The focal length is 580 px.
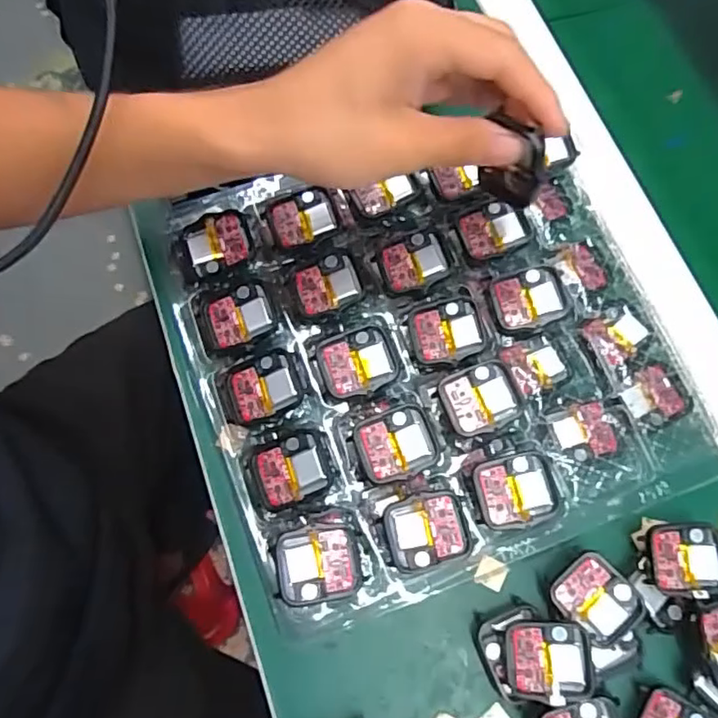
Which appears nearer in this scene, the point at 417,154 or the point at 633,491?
the point at 417,154

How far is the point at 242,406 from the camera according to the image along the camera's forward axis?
33.1 centimetres

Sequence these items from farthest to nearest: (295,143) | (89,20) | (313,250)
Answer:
(89,20) → (313,250) → (295,143)

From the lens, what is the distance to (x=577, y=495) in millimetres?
325

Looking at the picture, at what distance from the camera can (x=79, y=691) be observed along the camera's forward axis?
15.55 inches

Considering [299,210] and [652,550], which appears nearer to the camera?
[652,550]

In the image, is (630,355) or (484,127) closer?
(484,127)

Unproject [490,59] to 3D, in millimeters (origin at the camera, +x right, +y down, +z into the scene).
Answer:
(56, -128, 247)

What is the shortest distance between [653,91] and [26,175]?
0.444 m

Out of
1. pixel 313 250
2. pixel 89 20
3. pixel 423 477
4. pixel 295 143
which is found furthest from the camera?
pixel 89 20

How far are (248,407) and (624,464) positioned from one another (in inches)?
8.62

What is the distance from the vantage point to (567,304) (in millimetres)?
346

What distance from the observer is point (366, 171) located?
0.886ft

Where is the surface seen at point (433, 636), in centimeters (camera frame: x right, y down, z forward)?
(4.1, 15.2, 31.6)

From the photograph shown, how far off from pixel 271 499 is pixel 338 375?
3.07 inches

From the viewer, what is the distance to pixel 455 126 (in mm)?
269

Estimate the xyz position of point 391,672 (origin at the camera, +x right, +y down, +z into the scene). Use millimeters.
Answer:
(17, 169, 310)

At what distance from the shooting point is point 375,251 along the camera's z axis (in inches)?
14.30

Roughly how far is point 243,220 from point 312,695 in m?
0.272

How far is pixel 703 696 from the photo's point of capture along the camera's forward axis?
0.991 ft

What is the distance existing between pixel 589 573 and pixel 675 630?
0.057 metres

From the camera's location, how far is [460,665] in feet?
1.025

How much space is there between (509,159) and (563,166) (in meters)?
0.121
